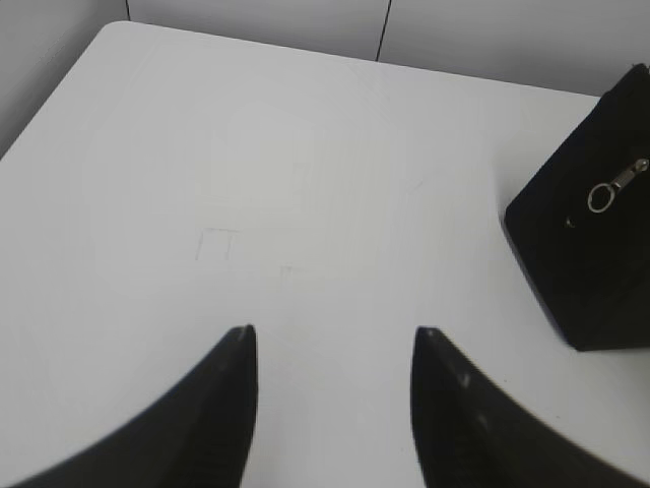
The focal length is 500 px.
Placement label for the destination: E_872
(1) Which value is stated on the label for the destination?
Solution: E_872
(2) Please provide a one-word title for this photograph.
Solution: Tabletop
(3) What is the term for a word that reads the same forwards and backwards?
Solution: A palindrome
(4) Of the spot at pixel [214, 269] and the spot at pixel [222, 108], is the latter farther from the camera? Reply YES or NO.
Solution: YES.
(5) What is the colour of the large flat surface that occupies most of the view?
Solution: The large flat surface is white.
(6) ok so the rectangular black fabric tote at [579, 239] and the spot at pixel [11, 82], which one is further away from the camera in this shot
Answer in a sentence.
Solution: Between the rectangular black fabric tote at [579, 239] and the spot at pixel [11, 82], the one lying at greater depth is the spot at pixel [11, 82].
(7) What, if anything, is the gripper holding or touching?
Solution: Nothing
(8) Straight-line distance, the rectangular black fabric tote at [579, 239] to the spot at pixel [222, 108] (cm)? Answer in a sentence.
Solution: The actual distance between the rectangular black fabric tote at [579, 239] and the spot at pixel [222, 108] is close to 36.2 cm.
